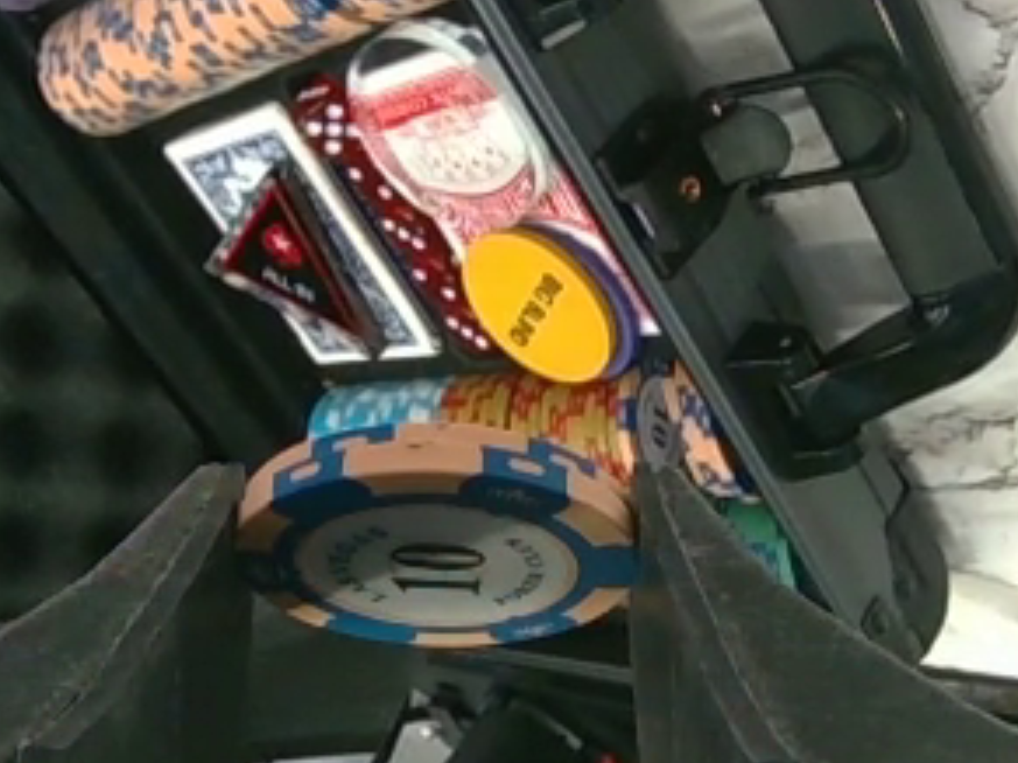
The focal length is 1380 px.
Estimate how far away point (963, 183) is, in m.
0.284
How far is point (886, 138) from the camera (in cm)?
27.9
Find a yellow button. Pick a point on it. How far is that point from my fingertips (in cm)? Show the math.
Where the fingertips would meet: at (449, 494), depth ≈ 14.9 cm
Yellow button: at (533, 288), depth ≈ 35.7 cm
Forward = object depth - fingertip depth = 35.7 - 14.9 = 20.8 cm
Right of the fingertips ≈ 1.3 cm
Down from the fingertips ≈ -2.6 cm
Straight-line distance = √(forward² + right² + down²) = √(20.8² + 1.3² + (-2.6)²) = 21.0 cm
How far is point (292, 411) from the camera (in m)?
0.475
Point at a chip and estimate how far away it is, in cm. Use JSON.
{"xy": [439, 533], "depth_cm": 13.1}
